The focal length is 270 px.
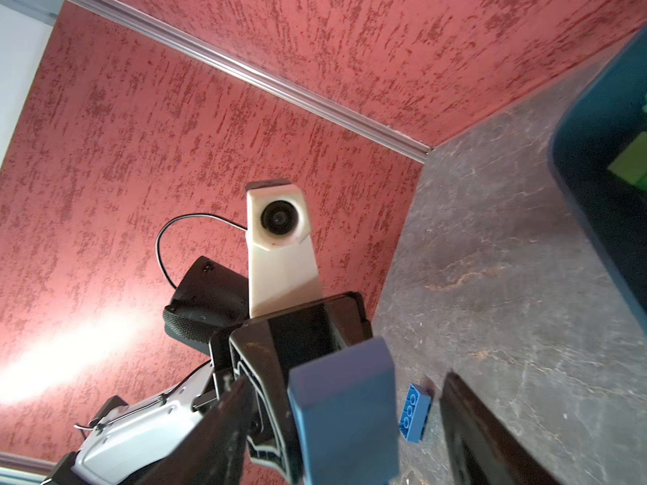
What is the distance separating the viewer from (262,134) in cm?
72.4

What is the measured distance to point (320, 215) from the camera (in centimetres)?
74.7

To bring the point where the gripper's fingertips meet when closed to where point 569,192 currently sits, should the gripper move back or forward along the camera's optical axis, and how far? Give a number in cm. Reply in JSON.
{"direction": "forward", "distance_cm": 10.8}

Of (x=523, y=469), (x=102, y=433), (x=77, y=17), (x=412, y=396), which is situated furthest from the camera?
(x=77, y=17)

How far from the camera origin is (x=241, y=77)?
710 millimetres

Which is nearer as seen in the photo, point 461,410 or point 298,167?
point 461,410

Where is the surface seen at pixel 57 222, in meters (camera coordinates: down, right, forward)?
(-0.045, -0.626, 0.691)

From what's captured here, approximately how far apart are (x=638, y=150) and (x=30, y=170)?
1.047 metres

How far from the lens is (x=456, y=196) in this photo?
49.7 cm

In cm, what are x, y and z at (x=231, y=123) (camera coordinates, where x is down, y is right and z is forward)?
(-28.9, -23.4, 71.6)

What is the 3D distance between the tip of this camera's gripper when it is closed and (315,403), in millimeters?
17

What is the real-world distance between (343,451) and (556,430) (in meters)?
0.251

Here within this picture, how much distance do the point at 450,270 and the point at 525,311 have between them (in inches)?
6.33

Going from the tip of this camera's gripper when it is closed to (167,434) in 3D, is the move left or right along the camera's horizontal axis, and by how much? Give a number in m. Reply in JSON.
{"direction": "left", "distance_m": 0.160}

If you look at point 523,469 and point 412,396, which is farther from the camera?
point 412,396

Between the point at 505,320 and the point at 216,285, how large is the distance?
1.033ft

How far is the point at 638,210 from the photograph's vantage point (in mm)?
198

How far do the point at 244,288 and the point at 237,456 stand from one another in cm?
16.3

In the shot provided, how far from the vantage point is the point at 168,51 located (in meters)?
0.693

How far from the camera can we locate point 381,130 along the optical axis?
2.381 ft

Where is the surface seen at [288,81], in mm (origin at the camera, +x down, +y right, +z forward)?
(-385, -87, 694)

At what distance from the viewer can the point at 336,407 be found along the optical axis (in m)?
0.083

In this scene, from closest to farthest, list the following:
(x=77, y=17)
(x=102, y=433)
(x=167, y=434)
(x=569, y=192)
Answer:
(x=569, y=192), (x=167, y=434), (x=102, y=433), (x=77, y=17)

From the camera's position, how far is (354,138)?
2.446 ft

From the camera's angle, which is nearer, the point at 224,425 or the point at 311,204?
the point at 224,425

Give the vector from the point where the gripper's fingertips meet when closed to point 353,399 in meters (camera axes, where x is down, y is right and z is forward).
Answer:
(-0.003, 0.003, -0.011)

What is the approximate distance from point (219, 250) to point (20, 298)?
0.450 metres
